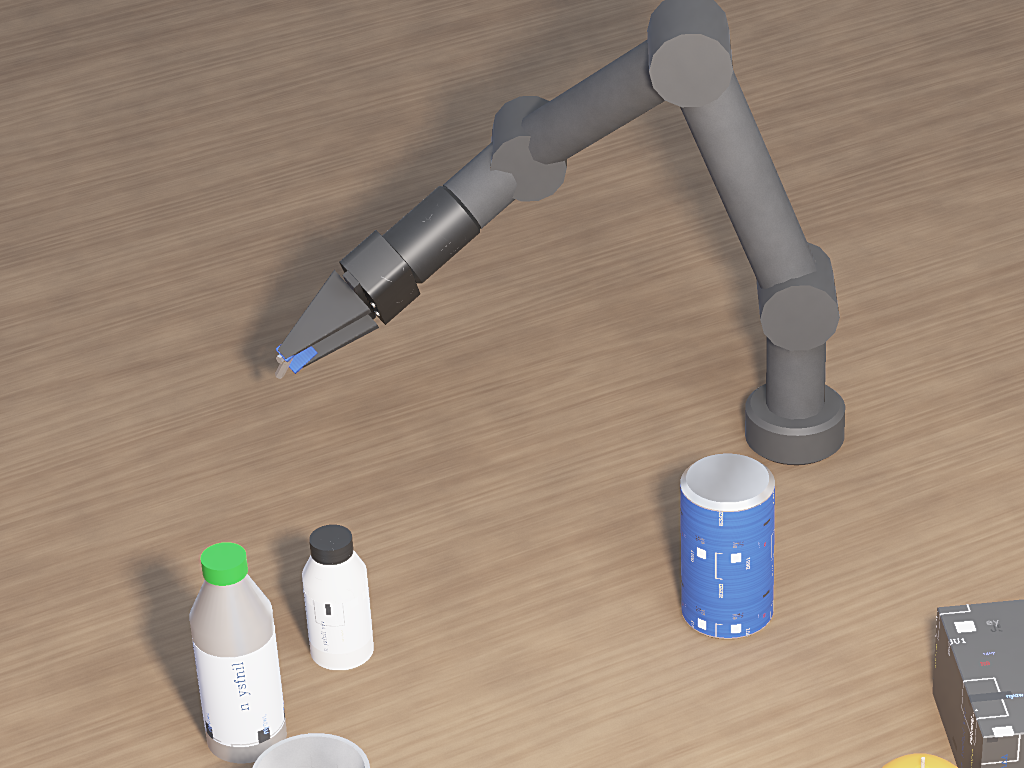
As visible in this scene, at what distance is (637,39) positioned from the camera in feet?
8.950

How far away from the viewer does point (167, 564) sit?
2055mm

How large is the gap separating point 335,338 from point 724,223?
444 mm

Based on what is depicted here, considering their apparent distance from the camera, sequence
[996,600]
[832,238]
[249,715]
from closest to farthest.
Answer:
[249,715], [996,600], [832,238]

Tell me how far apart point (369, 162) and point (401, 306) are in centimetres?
41.6

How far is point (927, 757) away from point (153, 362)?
819 mm

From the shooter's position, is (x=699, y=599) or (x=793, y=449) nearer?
(x=699, y=599)

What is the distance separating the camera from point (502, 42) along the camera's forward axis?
2.736 m

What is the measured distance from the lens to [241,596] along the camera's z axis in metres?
1.805

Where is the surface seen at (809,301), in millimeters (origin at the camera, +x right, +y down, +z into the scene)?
(222, -62, 2042)

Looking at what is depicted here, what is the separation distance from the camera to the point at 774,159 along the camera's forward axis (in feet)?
8.262

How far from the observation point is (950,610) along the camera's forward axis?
6.064ft

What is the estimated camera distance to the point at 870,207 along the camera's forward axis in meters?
2.440

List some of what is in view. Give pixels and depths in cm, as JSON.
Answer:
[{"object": "bottle", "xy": [236, 658], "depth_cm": 181.6}]

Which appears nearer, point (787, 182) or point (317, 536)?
point (317, 536)

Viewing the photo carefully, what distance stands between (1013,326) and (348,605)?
671mm

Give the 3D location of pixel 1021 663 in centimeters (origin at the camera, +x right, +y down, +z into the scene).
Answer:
(33.5, 18.4, 180.0)

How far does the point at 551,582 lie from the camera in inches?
79.41
